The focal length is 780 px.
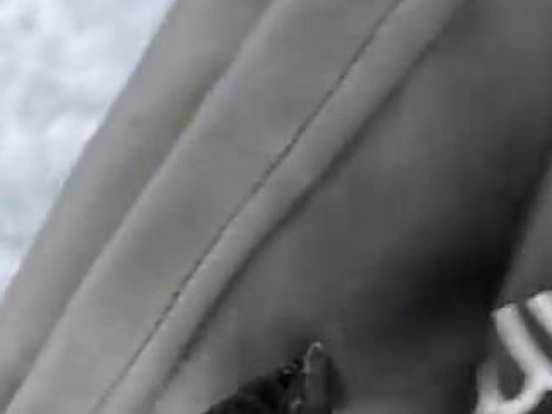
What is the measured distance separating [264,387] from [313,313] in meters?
0.01

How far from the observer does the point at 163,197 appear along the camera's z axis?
10.8 centimetres

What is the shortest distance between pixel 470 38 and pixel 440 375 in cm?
5.3

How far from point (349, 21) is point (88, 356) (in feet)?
0.22

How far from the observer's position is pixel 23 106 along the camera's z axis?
0.11 m

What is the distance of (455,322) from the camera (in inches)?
4.49

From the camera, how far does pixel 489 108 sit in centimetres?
9.7

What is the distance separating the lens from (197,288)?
115 millimetres

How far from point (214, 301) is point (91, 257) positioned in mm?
19

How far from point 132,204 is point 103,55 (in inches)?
0.80

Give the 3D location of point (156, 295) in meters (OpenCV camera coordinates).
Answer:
(-0.017, 0.013, 0.116)

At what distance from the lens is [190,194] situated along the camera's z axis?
10.7 centimetres

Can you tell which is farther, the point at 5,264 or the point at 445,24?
the point at 5,264

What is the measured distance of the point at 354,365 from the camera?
118mm

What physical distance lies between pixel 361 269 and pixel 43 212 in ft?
0.15

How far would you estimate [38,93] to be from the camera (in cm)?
10.7

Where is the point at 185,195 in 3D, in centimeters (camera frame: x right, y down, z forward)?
(-1.2, -0.1, 10.7)

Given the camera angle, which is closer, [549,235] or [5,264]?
[549,235]

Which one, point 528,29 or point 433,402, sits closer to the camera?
point 528,29

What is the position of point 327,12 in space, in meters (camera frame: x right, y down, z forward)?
(0.006, -0.023, 0.093)

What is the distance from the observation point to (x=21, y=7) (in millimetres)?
100
